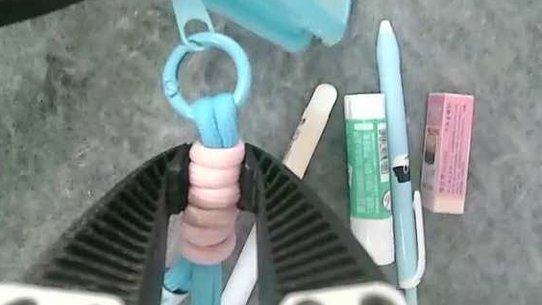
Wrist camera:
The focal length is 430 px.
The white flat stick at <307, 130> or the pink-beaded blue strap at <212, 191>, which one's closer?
The pink-beaded blue strap.
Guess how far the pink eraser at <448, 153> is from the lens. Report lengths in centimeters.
22.0 centimeters.
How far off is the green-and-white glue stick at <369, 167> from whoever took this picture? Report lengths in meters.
0.211 meters.
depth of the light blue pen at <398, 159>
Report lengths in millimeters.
219 millimeters.
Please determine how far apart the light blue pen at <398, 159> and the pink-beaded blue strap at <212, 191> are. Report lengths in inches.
5.1 inches.
